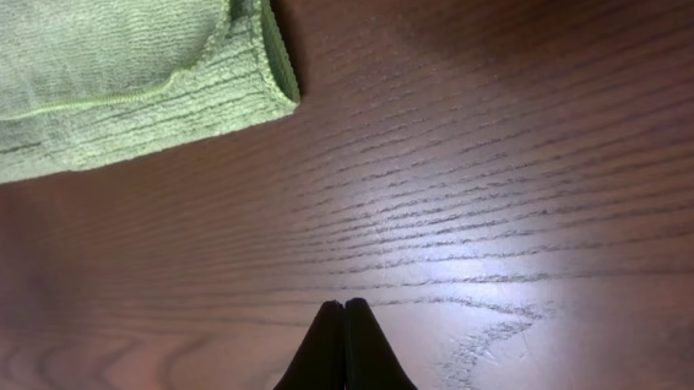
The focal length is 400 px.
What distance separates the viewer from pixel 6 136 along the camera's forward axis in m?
0.224

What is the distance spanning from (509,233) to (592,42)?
7.1 centimetres

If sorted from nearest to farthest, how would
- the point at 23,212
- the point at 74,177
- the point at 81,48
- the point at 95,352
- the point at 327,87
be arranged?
the point at 327,87 < the point at 81,48 < the point at 74,177 < the point at 23,212 < the point at 95,352

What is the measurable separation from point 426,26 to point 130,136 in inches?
5.78

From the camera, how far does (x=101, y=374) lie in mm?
352

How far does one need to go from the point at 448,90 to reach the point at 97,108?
0.542 ft

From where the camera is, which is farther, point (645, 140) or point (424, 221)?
point (424, 221)

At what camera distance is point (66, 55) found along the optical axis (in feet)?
0.615

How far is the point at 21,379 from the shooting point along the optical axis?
17.49 inches

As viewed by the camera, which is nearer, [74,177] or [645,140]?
[645,140]

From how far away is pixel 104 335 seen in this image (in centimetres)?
32.0

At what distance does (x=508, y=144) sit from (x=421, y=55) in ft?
0.144

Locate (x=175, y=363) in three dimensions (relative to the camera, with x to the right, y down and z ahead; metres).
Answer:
(-0.126, 0.124, 0.292)

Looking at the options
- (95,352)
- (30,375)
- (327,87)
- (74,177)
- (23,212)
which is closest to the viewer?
(327,87)

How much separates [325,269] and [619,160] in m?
0.129

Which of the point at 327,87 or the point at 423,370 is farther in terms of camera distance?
the point at 423,370

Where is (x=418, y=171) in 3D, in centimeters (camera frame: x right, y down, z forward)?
(2.8, -1.0, 15.8)

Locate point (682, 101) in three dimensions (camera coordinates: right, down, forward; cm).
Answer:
(9.8, -2.7, 11.7)

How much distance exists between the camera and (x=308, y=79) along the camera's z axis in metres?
0.161

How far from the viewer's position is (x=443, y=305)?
17.8 cm

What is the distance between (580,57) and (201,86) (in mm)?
137

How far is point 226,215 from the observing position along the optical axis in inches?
8.26

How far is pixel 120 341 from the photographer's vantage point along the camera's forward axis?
0.314 metres
